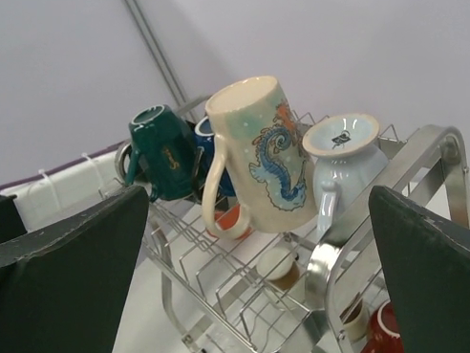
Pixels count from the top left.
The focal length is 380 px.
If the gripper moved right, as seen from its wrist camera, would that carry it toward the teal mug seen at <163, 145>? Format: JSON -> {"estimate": "no"}
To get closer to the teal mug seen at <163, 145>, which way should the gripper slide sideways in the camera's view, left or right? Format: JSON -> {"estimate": "left"}
